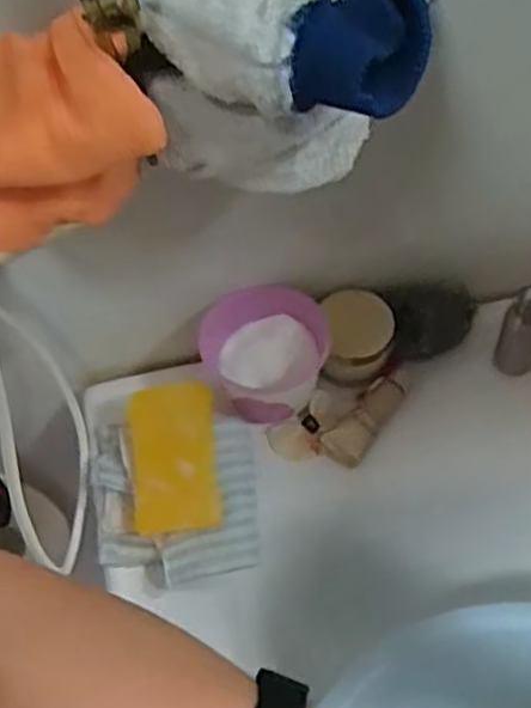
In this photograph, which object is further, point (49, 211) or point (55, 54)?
point (49, 211)

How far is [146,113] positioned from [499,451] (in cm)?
36.4

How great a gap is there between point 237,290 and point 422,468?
186 millimetres

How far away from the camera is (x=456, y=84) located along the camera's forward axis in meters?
0.507

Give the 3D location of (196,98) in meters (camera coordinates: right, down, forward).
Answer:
(-0.030, -0.113, 0.378)

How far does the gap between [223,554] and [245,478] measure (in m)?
0.056

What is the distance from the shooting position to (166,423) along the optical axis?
1.805 ft

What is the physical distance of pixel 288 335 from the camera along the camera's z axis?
1.953 ft

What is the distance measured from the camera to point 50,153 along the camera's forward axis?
0.356 metres

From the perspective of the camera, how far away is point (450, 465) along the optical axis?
0.579 m

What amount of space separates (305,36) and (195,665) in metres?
0.251

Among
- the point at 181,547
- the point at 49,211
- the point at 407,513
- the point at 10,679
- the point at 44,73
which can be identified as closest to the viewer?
the point at 10,679

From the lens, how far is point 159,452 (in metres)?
0.541

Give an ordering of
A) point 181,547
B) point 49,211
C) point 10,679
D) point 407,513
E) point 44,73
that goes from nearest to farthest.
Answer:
point 10,679, point 44,73, point 49,211, point 181,547, point 407,513

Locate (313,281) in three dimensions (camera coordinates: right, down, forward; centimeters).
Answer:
(3.6, -5.2, 59.8)

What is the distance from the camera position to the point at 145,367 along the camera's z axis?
61.9 cm

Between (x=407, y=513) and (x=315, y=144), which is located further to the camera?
(x=407, y=513)

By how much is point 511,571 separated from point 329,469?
0.534 ft

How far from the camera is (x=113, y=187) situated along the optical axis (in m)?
0.382

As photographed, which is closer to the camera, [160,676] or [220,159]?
[160,676]

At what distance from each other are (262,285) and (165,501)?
0.168 m

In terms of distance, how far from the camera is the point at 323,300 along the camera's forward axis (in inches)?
23.12

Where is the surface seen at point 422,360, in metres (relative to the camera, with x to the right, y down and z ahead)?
(0.121, 0.006, 0.617)
